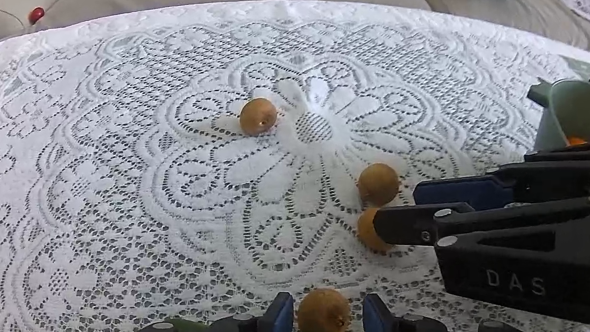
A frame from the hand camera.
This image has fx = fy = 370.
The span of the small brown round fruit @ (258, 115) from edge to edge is 2.9 cm.
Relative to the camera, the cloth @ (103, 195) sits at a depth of 21.6 cm.
